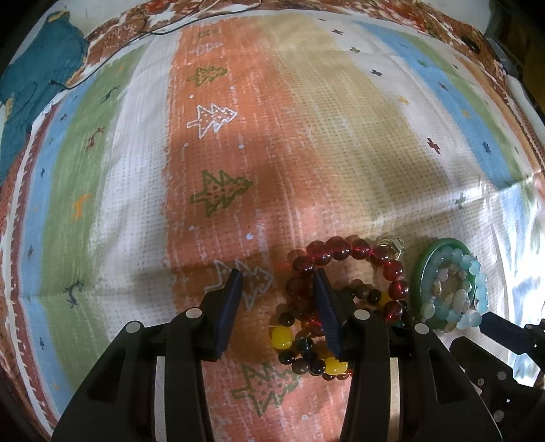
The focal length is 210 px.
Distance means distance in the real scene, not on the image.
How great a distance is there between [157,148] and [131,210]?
0.180 ft

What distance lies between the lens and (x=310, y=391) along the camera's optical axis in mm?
98

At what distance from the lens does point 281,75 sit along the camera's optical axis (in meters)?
0.167

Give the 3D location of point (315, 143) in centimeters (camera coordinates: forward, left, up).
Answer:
(14.5, -2.9, 6.0)

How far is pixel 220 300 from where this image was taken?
8.4 centimetres

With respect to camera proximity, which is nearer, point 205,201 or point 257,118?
point 205,201

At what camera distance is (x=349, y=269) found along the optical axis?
12.2cm

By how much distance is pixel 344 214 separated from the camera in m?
0.128

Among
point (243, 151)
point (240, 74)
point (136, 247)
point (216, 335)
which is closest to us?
point (216, 335)

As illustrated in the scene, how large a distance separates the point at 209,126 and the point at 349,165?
0.111 metres

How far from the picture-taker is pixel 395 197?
0.430ft

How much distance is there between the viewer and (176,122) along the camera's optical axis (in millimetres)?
149

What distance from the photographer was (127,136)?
0.147 meters

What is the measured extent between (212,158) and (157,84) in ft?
0.454

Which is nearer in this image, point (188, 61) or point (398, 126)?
point (398, 126)

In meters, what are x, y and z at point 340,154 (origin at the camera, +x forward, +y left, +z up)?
(0.143, -0.047, 0.051)

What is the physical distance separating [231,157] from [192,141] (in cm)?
3.7
